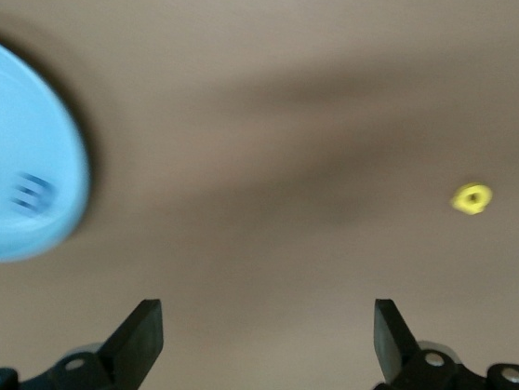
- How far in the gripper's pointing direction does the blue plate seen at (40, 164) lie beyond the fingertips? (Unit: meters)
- Something like 0.138 m.
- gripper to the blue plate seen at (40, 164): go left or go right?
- The blue plate seen at (40, 164)? left.
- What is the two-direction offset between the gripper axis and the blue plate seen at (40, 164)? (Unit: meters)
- Move the gripper 0.199 m left and 0.056 m up.
